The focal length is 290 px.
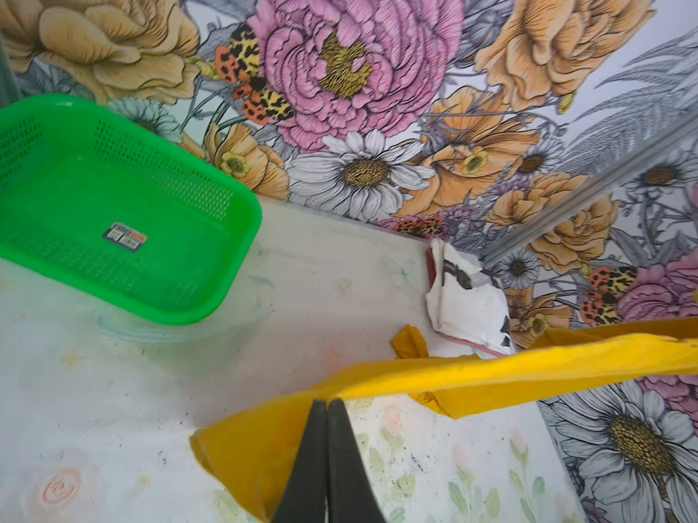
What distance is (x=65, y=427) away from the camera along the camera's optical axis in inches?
13.02

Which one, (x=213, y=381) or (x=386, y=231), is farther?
(x=386, y=231)

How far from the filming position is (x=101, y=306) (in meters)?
0.403

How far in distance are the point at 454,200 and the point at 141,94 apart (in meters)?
0.719

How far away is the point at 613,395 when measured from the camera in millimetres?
726

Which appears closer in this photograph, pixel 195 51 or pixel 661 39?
pixel 195 51

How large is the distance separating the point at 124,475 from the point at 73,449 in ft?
0.213

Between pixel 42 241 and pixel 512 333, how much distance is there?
111.3 centimetres

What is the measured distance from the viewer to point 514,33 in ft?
1.593

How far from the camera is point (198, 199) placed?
1.723 feet

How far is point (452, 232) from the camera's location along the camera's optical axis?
0.915m

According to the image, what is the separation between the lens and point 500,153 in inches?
27.03

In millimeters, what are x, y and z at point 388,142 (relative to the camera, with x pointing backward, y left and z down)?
(-617, -79, -235)

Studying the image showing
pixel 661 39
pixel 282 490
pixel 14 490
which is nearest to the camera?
pixel 282 490

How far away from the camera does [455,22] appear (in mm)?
459

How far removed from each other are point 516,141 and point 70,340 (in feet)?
2.839

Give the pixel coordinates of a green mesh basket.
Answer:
(70,204)

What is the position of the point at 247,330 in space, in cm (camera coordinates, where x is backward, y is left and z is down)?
(-49.4, 17.6, 10.9)
